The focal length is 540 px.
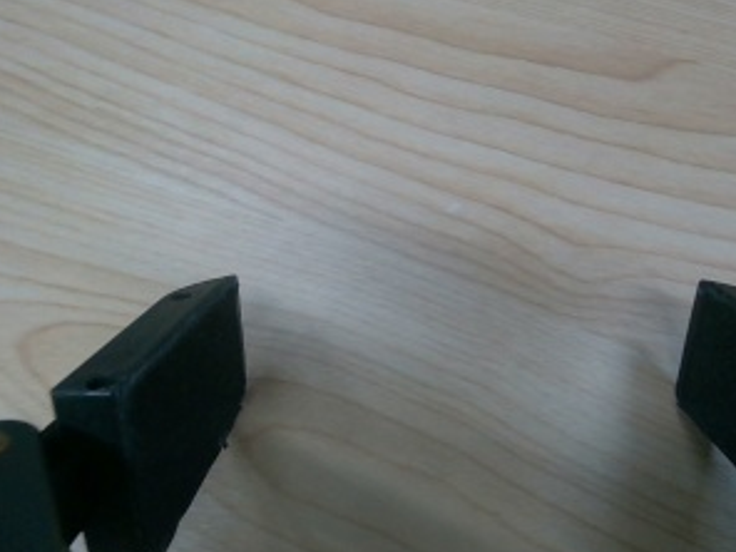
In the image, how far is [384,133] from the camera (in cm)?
13.1

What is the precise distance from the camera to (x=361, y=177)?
126 millimetres

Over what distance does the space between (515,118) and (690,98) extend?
45mm

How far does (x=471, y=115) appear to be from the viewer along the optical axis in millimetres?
132

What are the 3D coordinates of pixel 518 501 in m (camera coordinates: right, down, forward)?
(0.027, 0.040, 0.093)

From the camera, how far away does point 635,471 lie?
93 mm

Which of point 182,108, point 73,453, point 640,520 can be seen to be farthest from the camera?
point 182,108

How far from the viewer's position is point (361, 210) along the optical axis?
0.121m

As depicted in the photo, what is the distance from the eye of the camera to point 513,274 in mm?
111

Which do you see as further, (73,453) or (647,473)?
(647,473)

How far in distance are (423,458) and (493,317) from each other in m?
0.031

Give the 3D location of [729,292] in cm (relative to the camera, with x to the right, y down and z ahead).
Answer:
(5.5, 0.2, 7.8)

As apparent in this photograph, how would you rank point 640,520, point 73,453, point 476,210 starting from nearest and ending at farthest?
point 73,453 → point 640,520 → point 476,210

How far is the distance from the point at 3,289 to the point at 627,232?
13.3cm

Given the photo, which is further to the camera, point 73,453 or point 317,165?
point 317,165

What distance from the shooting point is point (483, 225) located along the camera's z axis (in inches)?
4.61

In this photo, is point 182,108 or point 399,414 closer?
point 399,414

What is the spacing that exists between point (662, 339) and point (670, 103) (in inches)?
2.50

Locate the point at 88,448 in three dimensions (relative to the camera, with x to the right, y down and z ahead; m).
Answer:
(-0.032, 0.020, 0.063)

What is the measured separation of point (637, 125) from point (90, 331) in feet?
0.429

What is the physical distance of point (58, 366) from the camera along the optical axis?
0.110 meters

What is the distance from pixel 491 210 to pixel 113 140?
93 mm

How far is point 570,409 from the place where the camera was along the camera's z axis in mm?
99
